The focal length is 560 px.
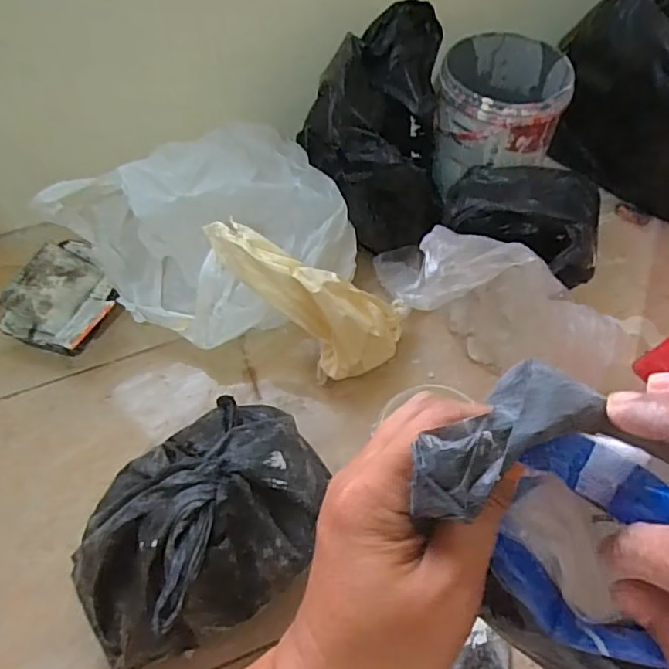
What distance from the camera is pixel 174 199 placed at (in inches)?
27.14

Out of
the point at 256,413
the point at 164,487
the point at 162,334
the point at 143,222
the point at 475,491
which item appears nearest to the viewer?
the point at 475,491

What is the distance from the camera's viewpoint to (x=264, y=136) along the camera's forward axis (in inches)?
32.80

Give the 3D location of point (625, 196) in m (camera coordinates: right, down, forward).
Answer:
(0.462, -0.219, 0.891)

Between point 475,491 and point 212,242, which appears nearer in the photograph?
point 475,491

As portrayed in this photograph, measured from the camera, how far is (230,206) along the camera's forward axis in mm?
716

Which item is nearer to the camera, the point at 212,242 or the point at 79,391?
the point at 212,242

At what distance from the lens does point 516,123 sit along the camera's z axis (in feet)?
2.47

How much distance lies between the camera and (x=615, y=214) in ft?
2.92

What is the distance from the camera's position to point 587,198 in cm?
75.8

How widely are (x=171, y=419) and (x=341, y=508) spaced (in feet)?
1.75

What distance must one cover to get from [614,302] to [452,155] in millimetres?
316

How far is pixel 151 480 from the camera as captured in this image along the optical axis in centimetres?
52.3

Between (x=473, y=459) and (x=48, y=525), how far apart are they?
0.62 metres

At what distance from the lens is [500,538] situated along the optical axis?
21.8 cm

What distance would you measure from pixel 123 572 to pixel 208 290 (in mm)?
322

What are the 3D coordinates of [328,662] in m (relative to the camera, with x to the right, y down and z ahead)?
(-0.002, 0.113, 0.194)

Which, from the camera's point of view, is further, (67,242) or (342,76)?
(67,242)

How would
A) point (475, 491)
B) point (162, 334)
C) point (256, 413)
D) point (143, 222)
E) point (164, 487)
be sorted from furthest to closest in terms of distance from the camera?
point (162, 334)
point (143, 222)
point (256, 413)
point (164, 487)
point (475, 491)

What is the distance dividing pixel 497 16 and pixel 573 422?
1.00 meters

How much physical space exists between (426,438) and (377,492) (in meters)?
0.03

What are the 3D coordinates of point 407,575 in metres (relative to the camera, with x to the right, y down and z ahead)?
(0.025, 0.083, 0.193)

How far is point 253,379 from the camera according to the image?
0.75 m
